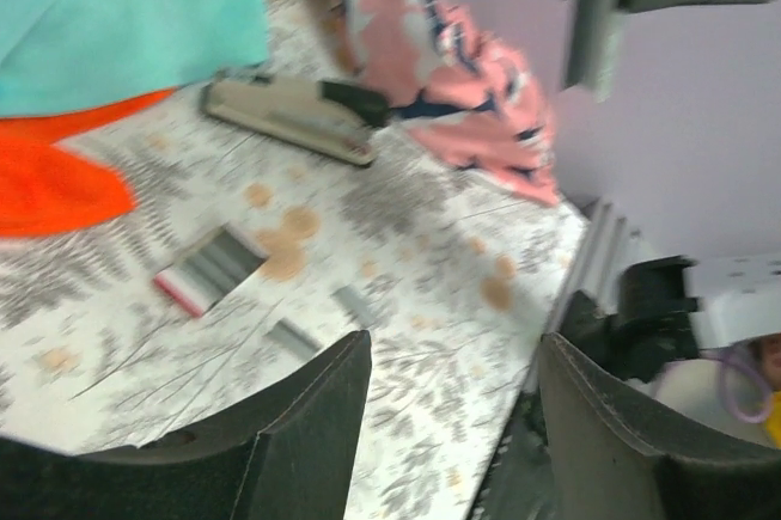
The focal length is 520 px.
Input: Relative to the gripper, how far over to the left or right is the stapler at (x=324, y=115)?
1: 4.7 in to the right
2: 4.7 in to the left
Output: 2
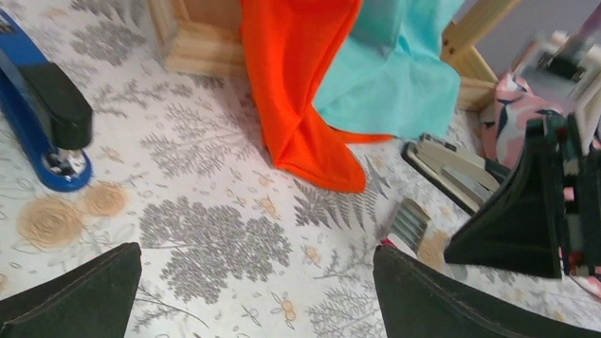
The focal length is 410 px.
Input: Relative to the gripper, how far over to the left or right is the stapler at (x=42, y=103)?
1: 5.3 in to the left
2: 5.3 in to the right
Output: 1
